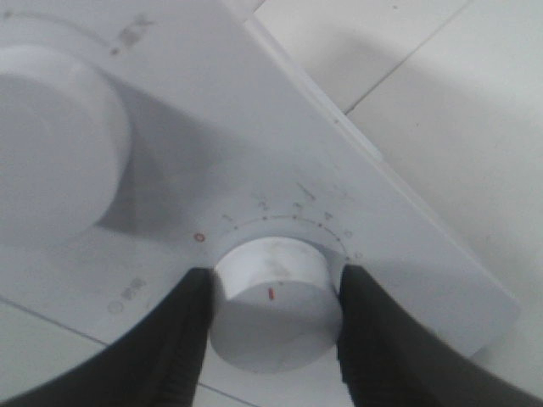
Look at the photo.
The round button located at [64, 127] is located 7.1cm from the end effector's fingertips.
